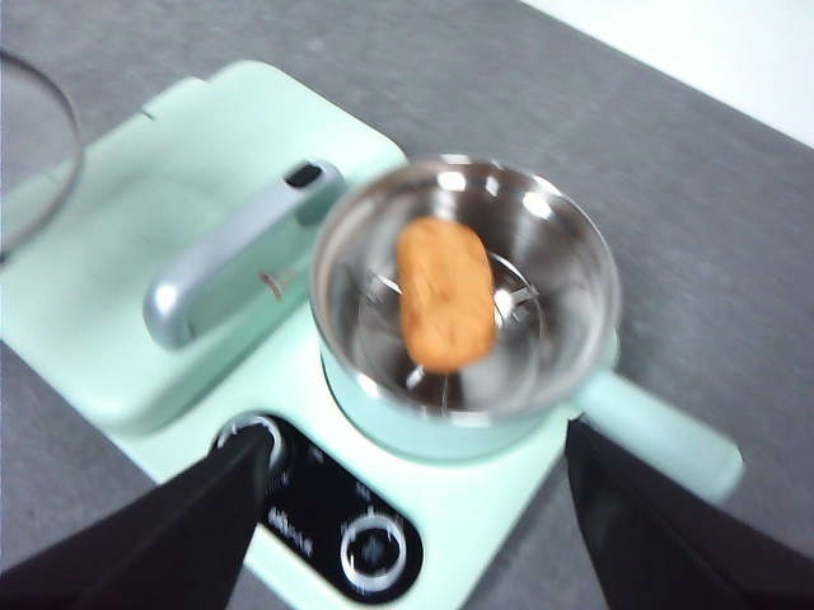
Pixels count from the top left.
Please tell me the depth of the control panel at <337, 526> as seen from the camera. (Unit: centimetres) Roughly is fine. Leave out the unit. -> 31
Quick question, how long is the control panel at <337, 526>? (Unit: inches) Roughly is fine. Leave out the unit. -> 4
